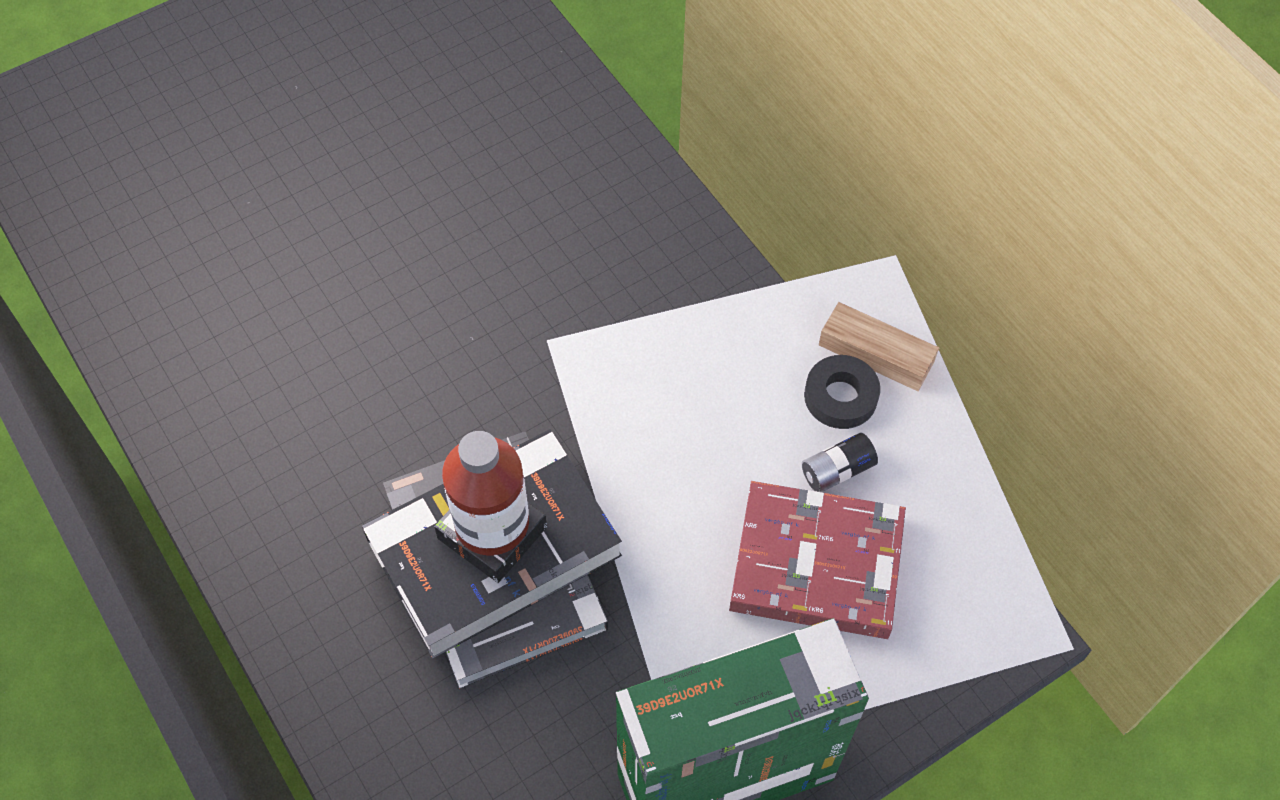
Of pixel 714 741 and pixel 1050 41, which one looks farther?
pixel 1050 41

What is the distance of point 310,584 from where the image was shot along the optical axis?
1327 mm

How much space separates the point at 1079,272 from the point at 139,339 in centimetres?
99.3

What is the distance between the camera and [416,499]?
1309 mm

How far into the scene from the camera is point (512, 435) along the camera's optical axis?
1.400 meters

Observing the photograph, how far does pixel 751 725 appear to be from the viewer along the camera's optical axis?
1.048 meters

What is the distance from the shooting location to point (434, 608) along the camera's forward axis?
1261 millimetres

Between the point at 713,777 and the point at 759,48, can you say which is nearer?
the point at 713,777

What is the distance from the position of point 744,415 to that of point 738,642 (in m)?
0.222

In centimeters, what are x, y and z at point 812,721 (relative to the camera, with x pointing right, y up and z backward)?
(12.0, -22.4, -106.0)

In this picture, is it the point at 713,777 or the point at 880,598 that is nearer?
the point at 713,777

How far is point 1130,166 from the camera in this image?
4.968ft

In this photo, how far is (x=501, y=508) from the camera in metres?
1.185

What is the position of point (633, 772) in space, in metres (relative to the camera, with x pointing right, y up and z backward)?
(-0.005, -0.272, -1.110)

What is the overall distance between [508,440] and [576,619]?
0.183m

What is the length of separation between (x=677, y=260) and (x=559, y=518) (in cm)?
32.6

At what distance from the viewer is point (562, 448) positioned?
1.335 meters

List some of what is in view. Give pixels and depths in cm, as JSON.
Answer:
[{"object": "block", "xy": [878, 346], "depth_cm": 141.7}]
